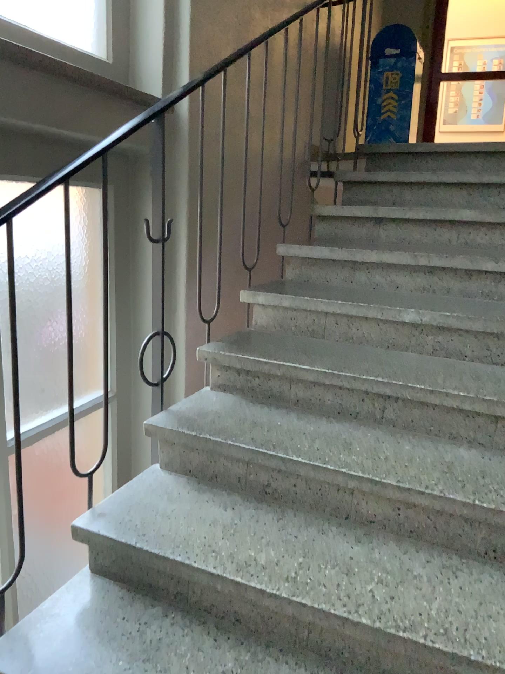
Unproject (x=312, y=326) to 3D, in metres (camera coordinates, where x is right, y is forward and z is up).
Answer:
(0.23, 2.07, 0.01)

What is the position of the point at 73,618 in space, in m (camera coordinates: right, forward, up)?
(-0.42, 1.33, -0.69)

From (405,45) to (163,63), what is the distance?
128 inches

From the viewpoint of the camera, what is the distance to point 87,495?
65.3 inches

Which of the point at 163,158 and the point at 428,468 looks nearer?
the point at 428,468

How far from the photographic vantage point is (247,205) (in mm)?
2283

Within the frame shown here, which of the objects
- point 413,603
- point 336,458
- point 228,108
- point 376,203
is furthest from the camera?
point 376,203

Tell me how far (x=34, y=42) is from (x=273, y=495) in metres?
1.38

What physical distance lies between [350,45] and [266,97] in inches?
37.9

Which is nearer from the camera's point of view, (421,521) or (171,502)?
(421,521)

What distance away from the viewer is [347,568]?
1296mm

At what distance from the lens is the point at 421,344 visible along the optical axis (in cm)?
191

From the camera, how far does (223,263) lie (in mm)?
2574

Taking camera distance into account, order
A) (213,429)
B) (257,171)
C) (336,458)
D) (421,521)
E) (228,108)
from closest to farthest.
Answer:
(421,521) → (336,458) → (213,429) → (228,108) → (257,171)

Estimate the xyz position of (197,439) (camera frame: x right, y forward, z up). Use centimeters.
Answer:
(-16, 165, -32)

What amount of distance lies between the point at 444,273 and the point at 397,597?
1.31 meters

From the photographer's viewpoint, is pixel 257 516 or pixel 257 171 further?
pixel 257 171

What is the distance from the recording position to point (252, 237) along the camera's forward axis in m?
2.33

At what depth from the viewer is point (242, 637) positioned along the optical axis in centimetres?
130

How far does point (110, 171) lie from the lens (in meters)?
2.23

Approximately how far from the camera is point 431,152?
2.81 meters

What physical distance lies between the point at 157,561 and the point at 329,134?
7.83 feet

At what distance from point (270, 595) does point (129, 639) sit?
0.35 metres
